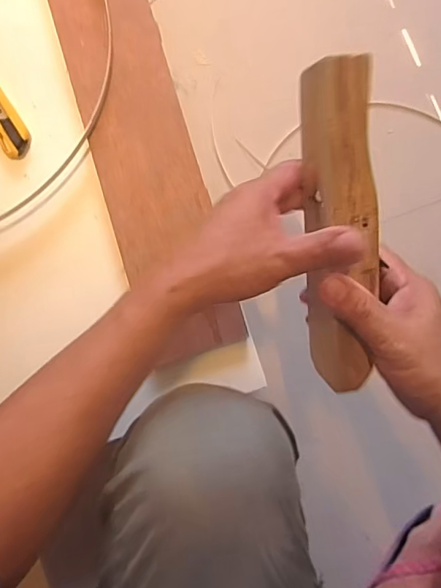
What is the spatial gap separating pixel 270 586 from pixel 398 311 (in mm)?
199

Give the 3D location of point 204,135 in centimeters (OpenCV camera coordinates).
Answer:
(-2.3, -22.6, 69.0)

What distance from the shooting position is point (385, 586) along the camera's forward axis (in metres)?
0.67

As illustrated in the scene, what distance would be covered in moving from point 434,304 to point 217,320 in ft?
0.80

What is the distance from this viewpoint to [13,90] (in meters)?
0.54

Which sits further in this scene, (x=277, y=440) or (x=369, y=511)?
(x=369, y=511)

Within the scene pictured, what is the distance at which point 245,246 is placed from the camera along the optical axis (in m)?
0.33

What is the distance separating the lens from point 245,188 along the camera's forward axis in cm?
36.1

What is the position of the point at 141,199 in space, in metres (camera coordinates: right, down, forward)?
(-0.088, -0.105, 0.540)

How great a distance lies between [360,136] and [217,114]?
407mm

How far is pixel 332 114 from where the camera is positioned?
32.1cm

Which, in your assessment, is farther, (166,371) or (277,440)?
(166,371)

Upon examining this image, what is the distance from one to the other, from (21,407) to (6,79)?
40.4 centimetres

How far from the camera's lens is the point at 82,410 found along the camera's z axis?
1.055 ft

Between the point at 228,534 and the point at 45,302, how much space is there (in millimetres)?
341

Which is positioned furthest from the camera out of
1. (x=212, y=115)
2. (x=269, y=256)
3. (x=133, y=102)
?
(x=212, y=115)

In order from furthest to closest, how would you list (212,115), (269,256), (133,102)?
(212,115), (133,102), (269,256)

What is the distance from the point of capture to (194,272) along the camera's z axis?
32.7cm

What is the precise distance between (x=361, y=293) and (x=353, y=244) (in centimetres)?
4.0

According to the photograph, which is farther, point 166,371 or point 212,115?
point 212,115

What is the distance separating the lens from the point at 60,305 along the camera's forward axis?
55.7cm

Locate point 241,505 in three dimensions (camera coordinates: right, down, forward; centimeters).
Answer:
(1.2, 12.8, 31.7)

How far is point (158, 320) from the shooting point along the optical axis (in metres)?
0.33
